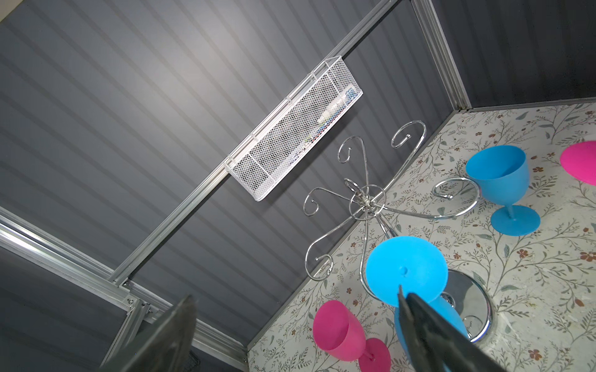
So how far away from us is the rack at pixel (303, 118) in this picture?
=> 0.530 m
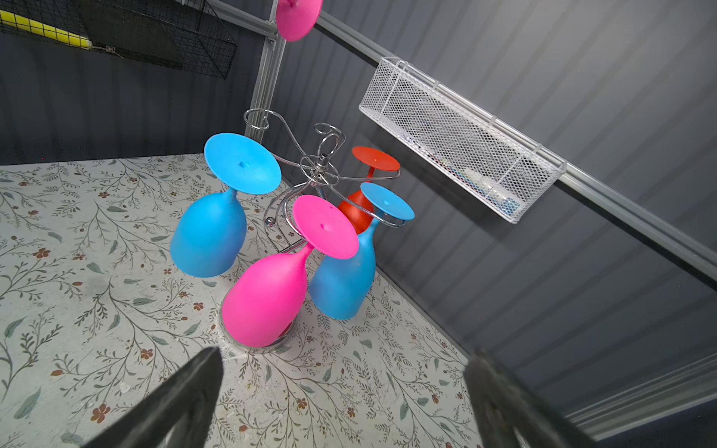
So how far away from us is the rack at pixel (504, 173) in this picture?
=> 0.458 m
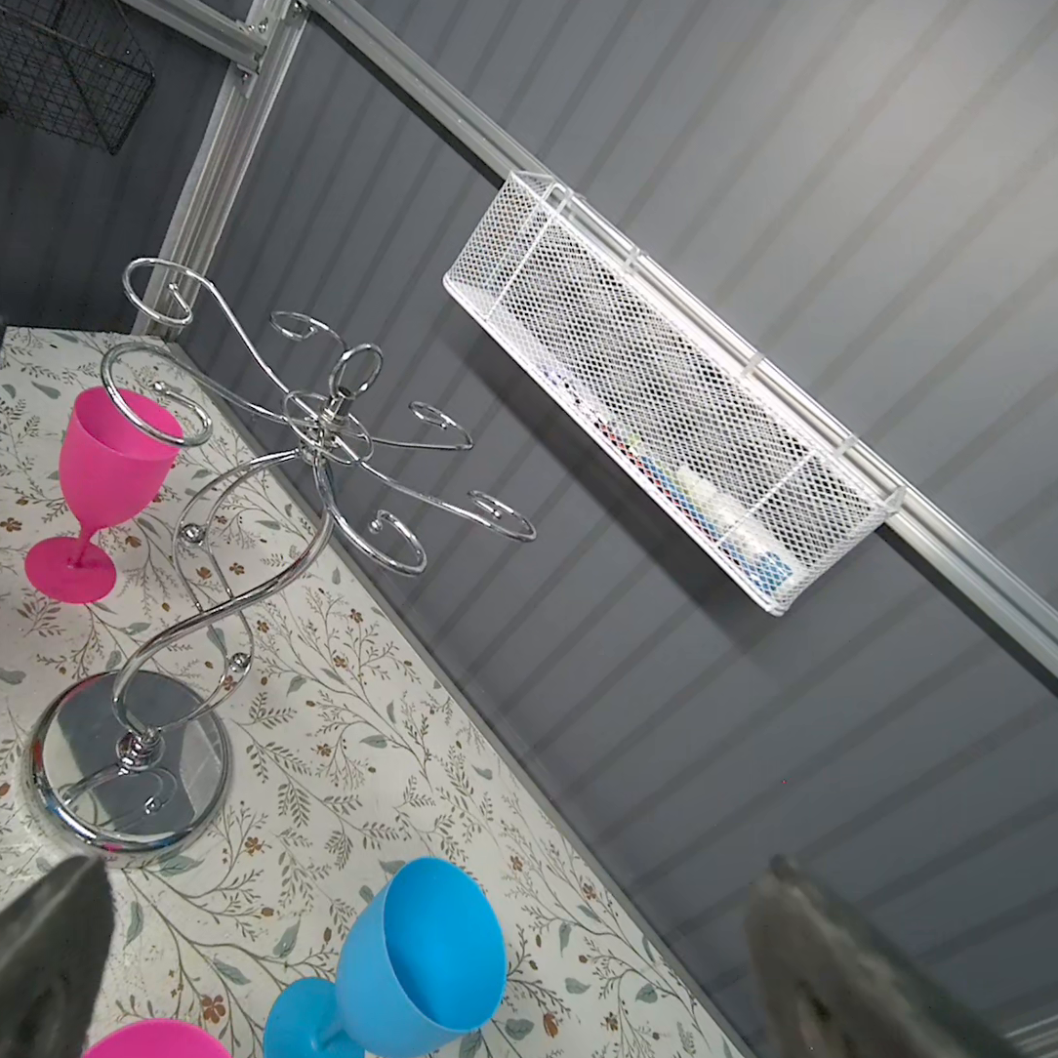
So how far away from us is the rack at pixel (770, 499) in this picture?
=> 0.487 m
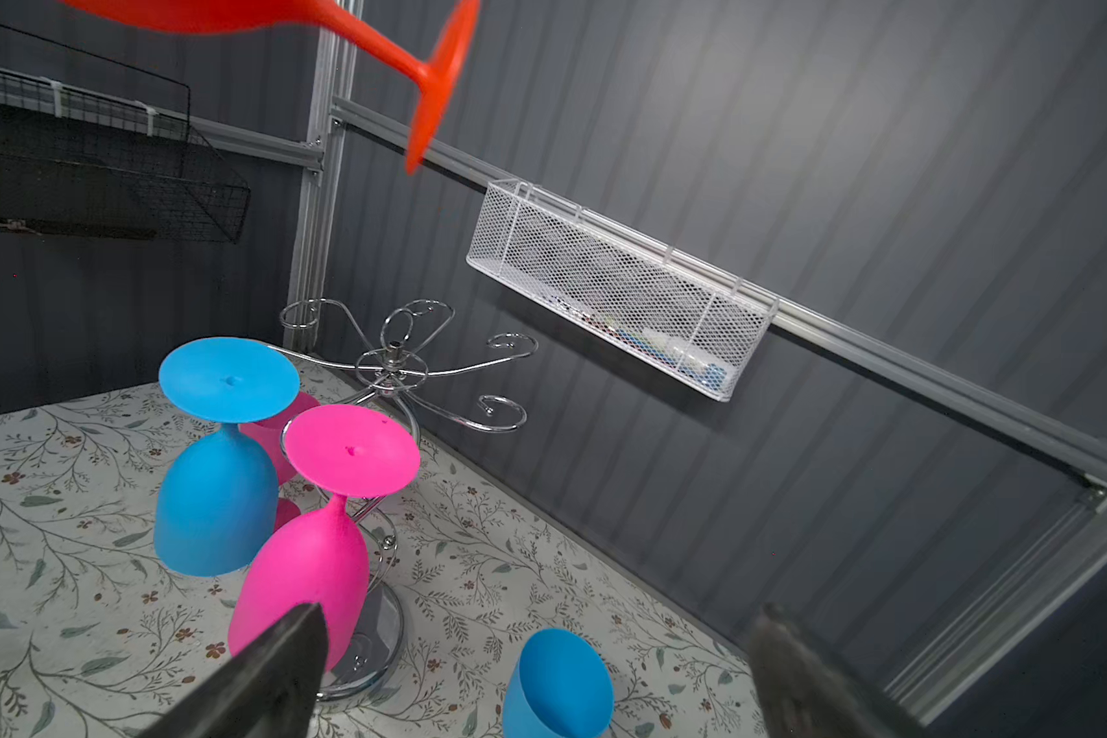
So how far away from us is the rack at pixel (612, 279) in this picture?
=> 0.538 m
